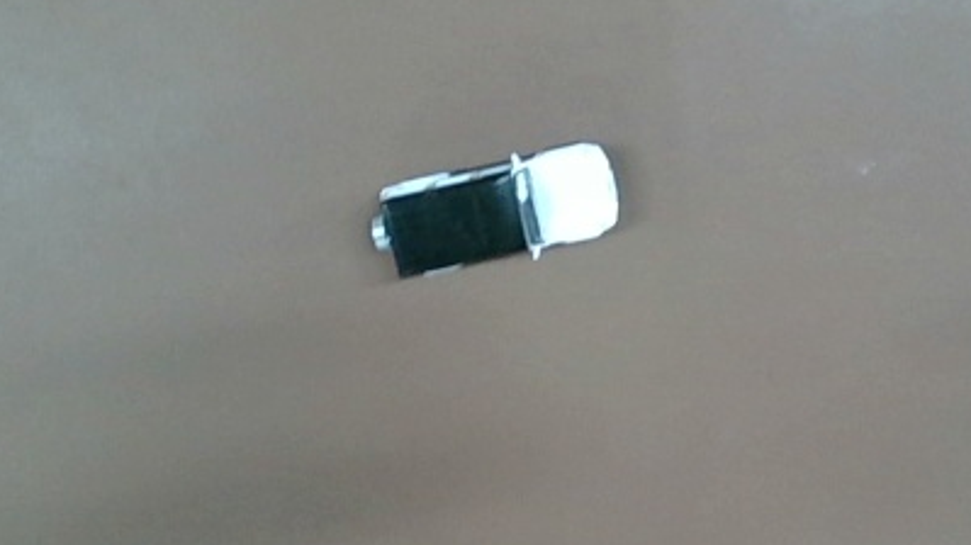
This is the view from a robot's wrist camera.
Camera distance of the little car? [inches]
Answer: Maybe 20.5 in.
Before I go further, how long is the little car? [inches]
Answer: around 5.4 in
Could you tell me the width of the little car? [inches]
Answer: Maybe 2.0 in.
